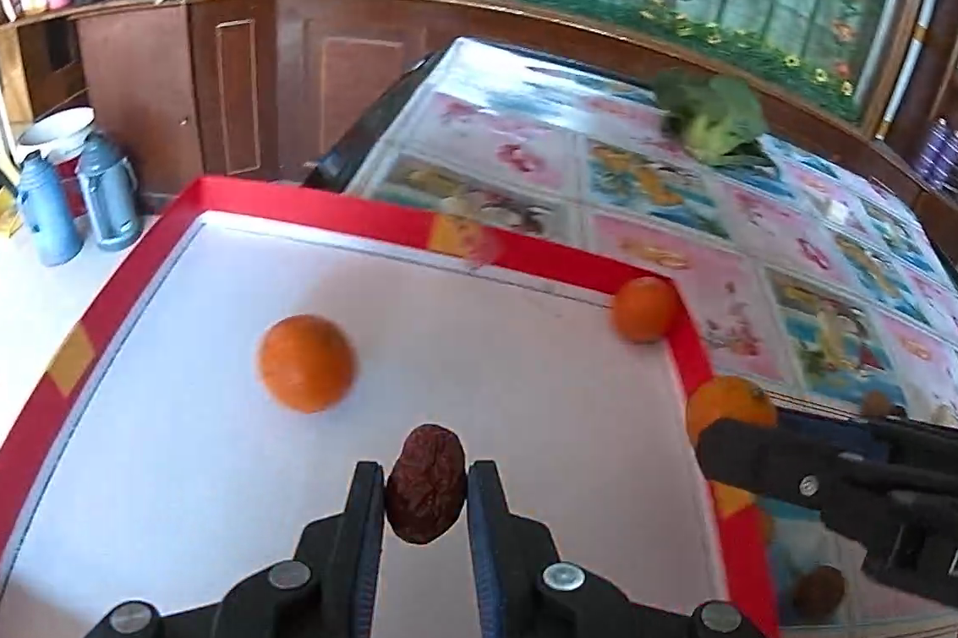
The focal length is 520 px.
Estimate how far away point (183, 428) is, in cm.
17.5
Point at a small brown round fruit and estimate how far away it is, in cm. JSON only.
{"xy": [424, 492], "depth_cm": 11.2}
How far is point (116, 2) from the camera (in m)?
0.984
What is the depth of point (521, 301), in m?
0.256
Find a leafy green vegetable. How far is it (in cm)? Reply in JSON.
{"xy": [715, 114], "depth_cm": 42.6}
